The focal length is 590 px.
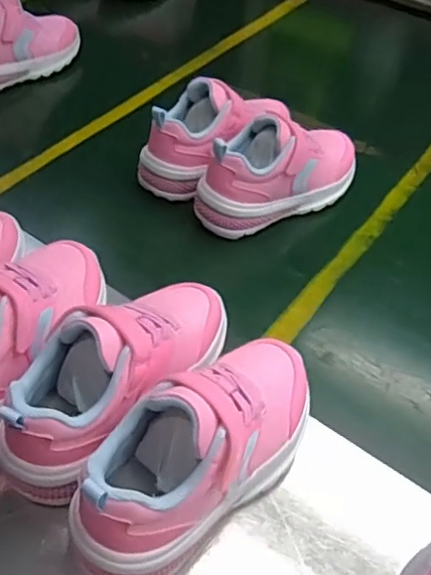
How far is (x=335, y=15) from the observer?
107.5 centimetres

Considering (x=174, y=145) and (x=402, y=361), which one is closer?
(x=402, y=361)

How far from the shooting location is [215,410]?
32.9 cm

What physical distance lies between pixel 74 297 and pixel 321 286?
0.240 metres

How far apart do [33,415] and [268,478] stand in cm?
16.2

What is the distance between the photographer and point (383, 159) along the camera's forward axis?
1172 millimetres

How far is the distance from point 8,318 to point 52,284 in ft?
0.209

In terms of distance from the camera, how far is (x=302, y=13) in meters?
1.105

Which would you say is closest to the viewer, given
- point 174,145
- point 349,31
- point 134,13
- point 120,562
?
point 120,562

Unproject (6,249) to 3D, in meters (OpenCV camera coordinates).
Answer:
(-0.175, -0.031, 0.482)

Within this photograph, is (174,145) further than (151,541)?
Yes

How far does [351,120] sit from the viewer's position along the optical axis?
1.172 metres

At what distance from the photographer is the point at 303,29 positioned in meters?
1.117

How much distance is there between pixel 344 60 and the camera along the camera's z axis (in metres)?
1.113

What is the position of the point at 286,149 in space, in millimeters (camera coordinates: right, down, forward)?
(66, -130, 563)

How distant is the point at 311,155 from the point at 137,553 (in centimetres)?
41.5

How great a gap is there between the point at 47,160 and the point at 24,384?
15.04 inches

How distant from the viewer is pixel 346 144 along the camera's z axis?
651 mm

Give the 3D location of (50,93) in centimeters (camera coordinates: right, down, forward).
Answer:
(-23.0, -26.8, 81.1)

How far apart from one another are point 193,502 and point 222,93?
0.423m

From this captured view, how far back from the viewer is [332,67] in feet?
3.699

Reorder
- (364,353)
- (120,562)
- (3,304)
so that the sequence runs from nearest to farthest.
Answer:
(120,562)
(3,304)
(364,353)

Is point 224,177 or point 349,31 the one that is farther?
point 349,31
